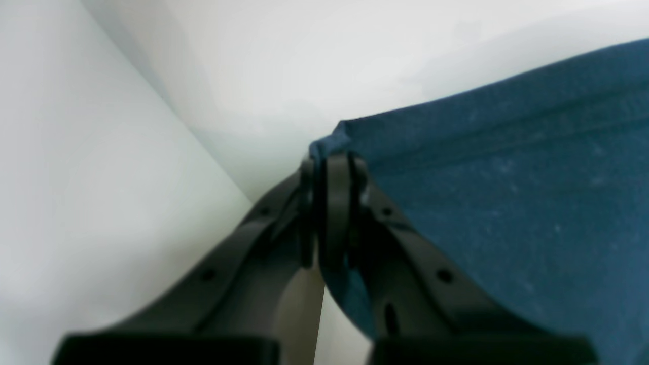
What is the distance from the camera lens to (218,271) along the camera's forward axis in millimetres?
63

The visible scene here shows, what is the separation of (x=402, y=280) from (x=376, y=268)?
0.018m

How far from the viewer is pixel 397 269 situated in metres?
0.073

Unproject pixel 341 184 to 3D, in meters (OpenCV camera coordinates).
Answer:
(0.004, 0.000, 0.094)

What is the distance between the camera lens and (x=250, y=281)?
0.222 ft

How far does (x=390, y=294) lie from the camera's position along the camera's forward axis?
7.8cm

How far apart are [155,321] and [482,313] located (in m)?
0.063

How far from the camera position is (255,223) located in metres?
0.080

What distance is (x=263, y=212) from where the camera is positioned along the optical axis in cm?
8.7

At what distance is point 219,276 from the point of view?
0.062 meters

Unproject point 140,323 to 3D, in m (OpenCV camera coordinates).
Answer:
(-0.035, 0.026, 0.051)

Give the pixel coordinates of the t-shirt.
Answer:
(506,192)

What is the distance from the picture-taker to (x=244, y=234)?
0.074 m
